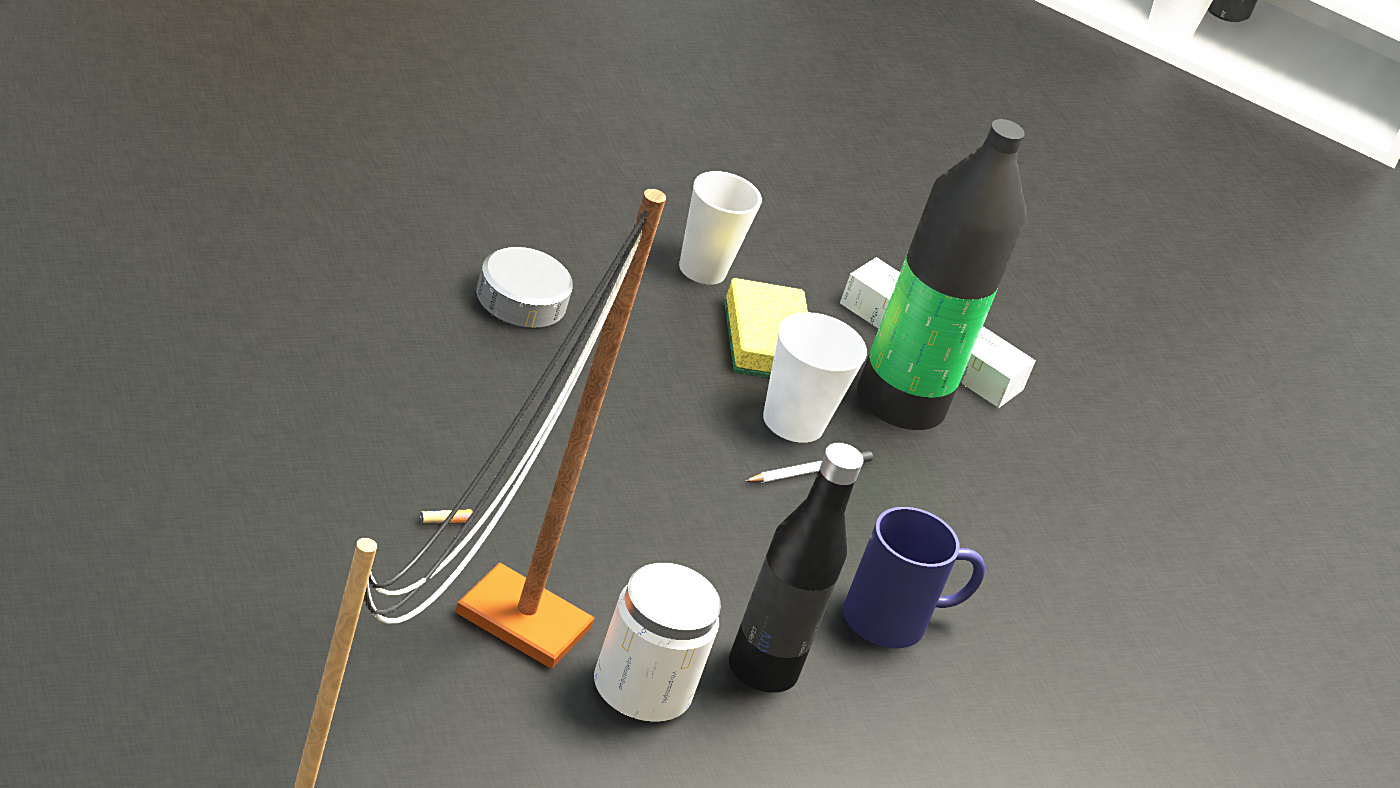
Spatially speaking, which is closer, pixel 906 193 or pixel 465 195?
pixel 465 195

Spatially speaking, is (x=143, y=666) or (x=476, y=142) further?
(x=476, y=142)

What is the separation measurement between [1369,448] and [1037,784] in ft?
2.260

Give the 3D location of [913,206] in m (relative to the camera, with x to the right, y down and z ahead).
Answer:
(0.220, -0.193, 2.997)

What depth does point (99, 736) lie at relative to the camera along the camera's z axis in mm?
2140

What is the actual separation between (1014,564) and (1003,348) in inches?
10.72

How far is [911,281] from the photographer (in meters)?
2.619

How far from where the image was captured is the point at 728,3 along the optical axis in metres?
3.222

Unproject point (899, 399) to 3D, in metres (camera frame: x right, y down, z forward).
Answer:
(0.184, 0.005, 2.677)

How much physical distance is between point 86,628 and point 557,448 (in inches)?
19.15

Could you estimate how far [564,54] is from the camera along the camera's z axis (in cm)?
304.8

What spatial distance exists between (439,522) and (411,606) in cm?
10.5

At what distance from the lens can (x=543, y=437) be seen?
7.053 ft

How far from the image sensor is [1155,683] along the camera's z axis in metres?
2.505

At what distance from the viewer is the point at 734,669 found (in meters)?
2.373

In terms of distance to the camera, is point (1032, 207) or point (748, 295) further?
point (1032, 207)

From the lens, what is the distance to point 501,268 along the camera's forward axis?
104.87 inches
